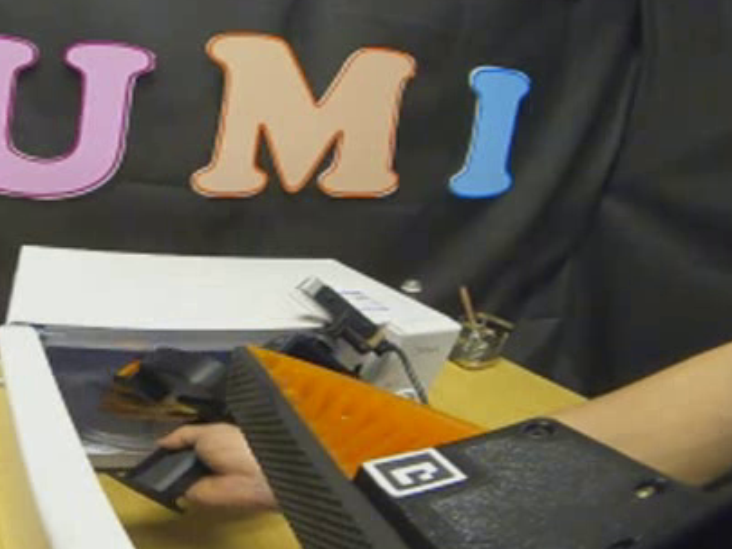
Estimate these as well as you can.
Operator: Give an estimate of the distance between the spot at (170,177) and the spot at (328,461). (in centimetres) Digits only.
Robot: 70.0
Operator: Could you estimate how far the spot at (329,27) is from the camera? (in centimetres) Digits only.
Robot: 74.7
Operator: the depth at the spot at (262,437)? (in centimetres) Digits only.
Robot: 12.8
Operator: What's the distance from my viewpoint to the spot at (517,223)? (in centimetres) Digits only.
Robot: 101.2
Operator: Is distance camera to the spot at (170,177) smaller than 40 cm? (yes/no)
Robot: No
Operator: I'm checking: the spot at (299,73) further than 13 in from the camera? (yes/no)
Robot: Yes
